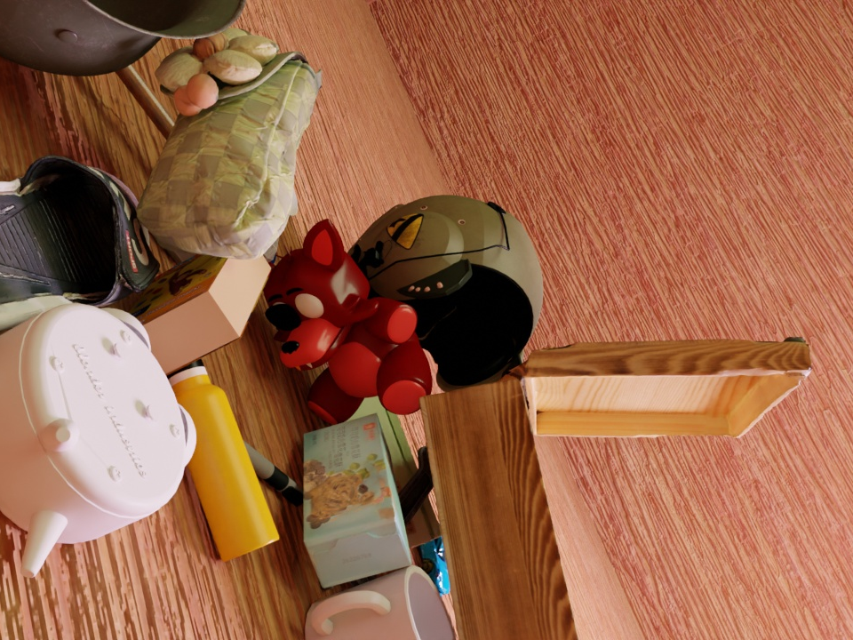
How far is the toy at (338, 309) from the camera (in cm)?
78.6
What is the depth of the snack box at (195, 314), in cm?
60.7
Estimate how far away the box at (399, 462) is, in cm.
89.6
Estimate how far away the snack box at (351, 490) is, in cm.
70.1
